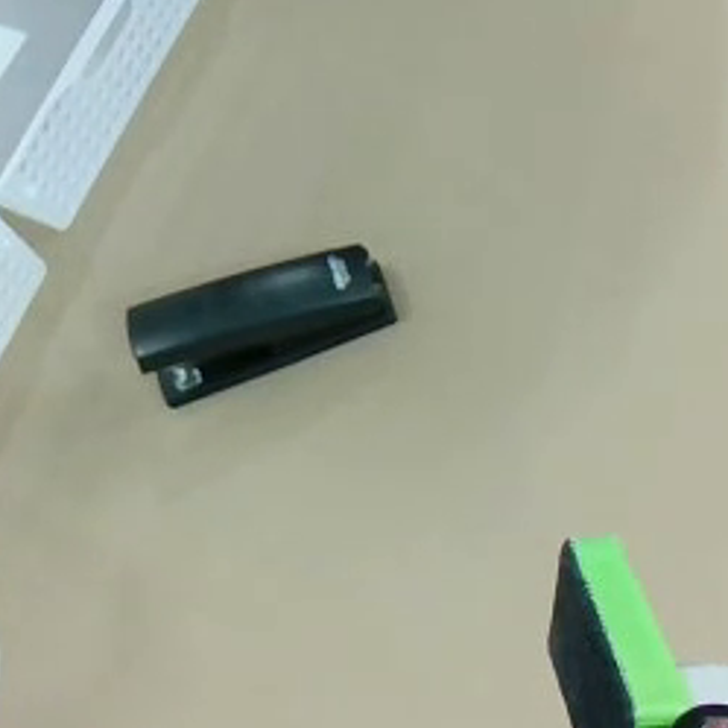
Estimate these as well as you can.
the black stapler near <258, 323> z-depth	18.2 in
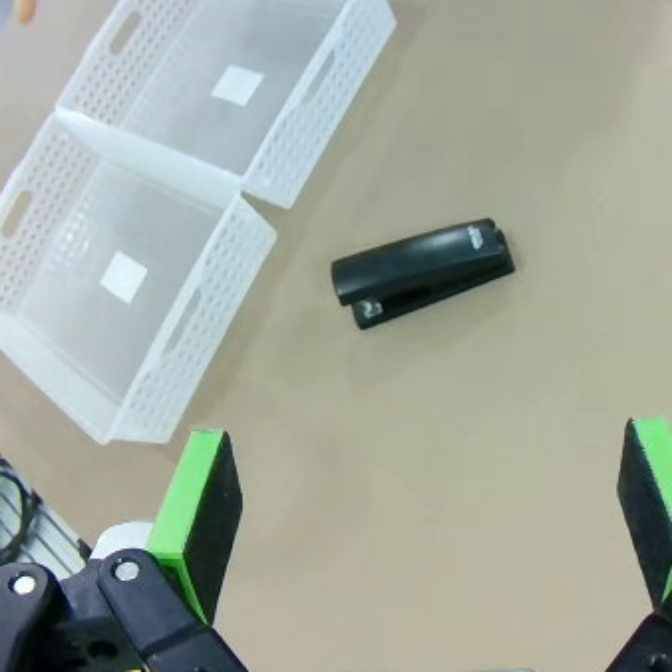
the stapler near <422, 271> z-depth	18.2 in
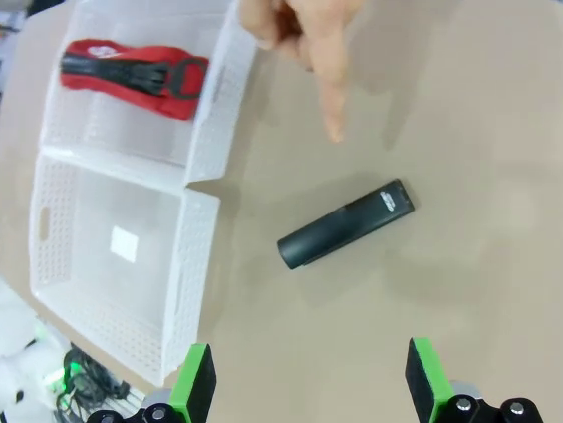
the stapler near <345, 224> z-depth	11.3 in
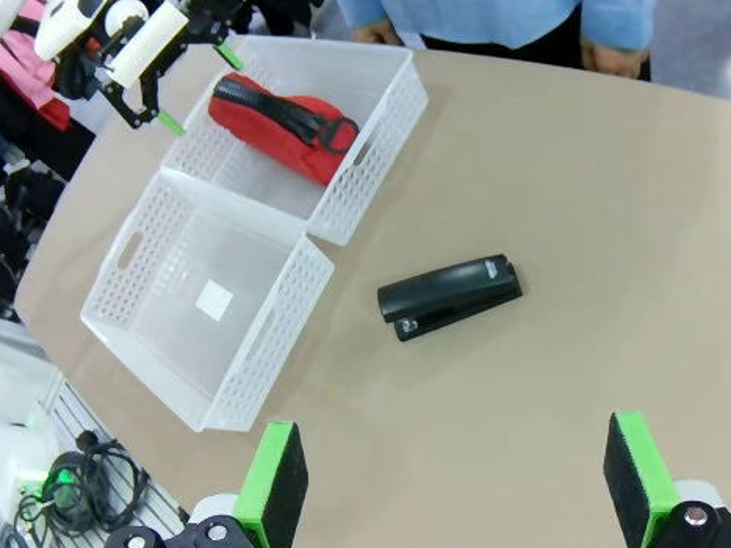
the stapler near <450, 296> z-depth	18.2 in
